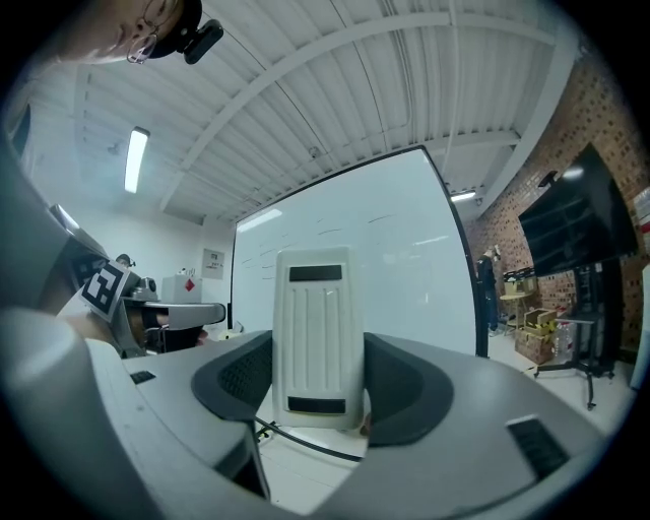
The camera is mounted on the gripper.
The z-distance from the camera to point column 394, row 243 is 51.1 cm.
Point column 335, row 358 lies at roughly 7.5 cm from the camera.
The camera depth at point column 294, row 361 is 7.5 cm.
The segment joining point column 212, row 201 and point column 335, row 358 has a length of 299.6 cm.
The image puts point column 318, row 387 at a depth of 6.9 cm.
The distance between the lens and point column 256, row 127 is 120.1 cm.
Comparing how far point column 212, row 201 and point column 421, row 296 are from the camera, the nearer is point column 421, row 296.
From point column 394, row 243 to point column 256, row 127 it is 173.7 cm.
